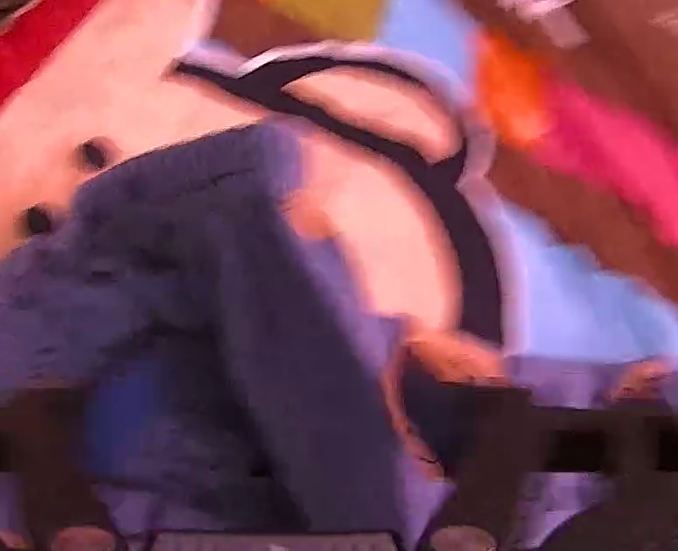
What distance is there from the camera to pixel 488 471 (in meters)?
0.077

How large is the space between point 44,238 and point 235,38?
0.147 m

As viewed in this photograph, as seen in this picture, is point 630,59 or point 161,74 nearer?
point 161,74

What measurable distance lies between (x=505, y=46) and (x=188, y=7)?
204 mm

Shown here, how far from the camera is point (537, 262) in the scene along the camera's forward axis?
0.292 meters

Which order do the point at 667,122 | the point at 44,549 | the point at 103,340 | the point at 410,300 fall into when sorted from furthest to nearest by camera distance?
the point at 667,122, the point at 410,300, the point at 103,340, the point at 44,549

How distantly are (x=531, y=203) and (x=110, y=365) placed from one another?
22.1 cm

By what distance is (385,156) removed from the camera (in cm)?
28.3

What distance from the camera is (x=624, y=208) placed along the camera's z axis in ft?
1.111

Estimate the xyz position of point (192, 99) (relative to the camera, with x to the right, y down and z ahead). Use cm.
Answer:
(-5.9, -7.1, 25.2)

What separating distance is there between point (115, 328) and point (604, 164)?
0.294m

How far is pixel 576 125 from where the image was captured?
36.5cm

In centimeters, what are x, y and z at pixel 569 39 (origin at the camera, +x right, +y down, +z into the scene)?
(16.6, -16.0, 41.5)

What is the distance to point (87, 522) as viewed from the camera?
6.4 centimetres

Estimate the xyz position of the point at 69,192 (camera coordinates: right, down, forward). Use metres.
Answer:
(-0.092, -0.027, 0.207)

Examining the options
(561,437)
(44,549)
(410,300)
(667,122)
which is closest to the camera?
(44,549)

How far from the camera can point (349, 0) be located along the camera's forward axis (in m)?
0.341

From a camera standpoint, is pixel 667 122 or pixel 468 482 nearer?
pixel 468 482

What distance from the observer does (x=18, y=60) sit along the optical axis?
225 mm

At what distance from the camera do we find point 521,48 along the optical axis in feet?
1.271

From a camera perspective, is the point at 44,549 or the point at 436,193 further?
the point at 436,193

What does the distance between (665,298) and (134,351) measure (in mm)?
267

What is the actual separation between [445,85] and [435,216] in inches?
3.88
